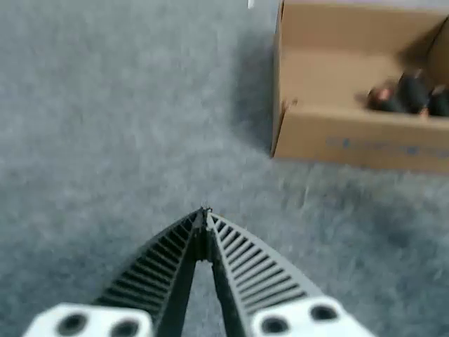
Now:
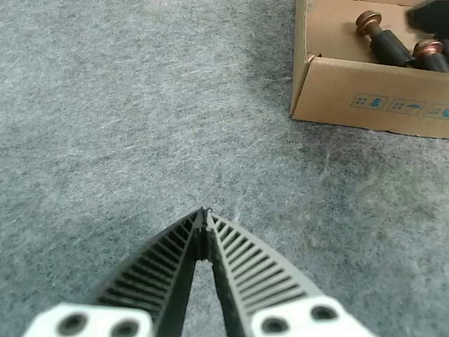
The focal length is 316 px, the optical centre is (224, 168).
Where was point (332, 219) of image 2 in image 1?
[312, 249]
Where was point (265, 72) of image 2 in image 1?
[248, 116]
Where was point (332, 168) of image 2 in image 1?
[312, 202]
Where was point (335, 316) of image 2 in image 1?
on the gripper
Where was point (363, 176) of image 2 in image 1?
[340, 208]
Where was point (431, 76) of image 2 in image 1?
[392, 117]
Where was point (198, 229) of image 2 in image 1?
on the gripper
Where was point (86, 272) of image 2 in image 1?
hidden
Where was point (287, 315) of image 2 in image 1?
on the gripper
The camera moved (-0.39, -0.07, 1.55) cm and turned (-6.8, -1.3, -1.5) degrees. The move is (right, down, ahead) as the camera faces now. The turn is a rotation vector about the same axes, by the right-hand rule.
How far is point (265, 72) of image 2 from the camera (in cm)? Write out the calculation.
Same point in image 1: (248, 116)
Lens distortion: small
With the camera's turn undone = (248, 116) rotated by (6.8, 1.3, 1.5) degrees = (258, 77)
Disparity in x = 258 - 265 = -7 px, too small to triangulate
Depth ≈ 24.4 cm
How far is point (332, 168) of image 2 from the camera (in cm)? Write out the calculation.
Same point in image 1: (312, 202)
Lens distortion: small
With the camera's turn undone = (312, 202) rotated by (6.8, 1.3, 1.5) degrees = (319, 167)
Disparity in x = 319 - 332 = -13 px
Pixels from centre = 319 - 224 = 95 px
Depth = (focal length * move right - pixels from centre * move ahead) / disparity = (316 * (-0.39) - 95 * 1.55) / (-13) = (-123.24 - 147.25) / (-13) = -270.49 / (-13) = 20.8 cm
